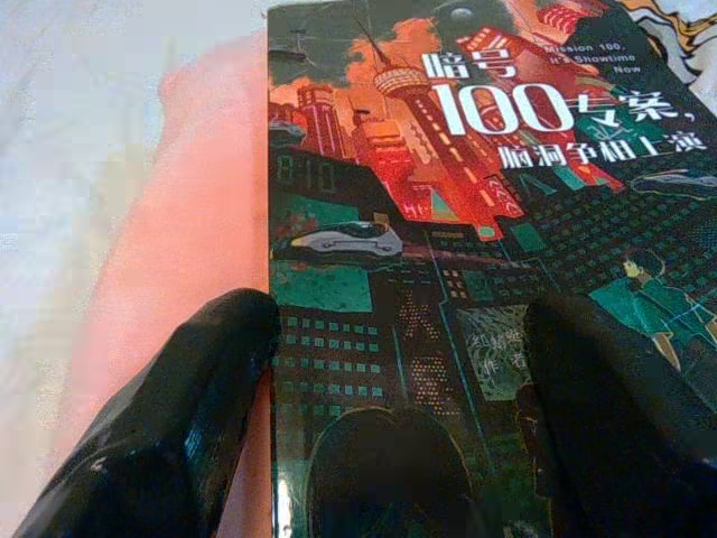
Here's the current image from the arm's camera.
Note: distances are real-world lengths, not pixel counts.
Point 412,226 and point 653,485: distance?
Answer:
7.6 cm
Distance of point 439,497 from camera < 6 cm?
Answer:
no
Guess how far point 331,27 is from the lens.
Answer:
16.9 cm
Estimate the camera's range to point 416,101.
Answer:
14.5 cm
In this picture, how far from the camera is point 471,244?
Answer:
11.6 cm
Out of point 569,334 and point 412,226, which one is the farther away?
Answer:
point 412,226
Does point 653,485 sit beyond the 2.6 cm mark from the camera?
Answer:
yes
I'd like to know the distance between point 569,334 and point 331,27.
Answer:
14.3 cm
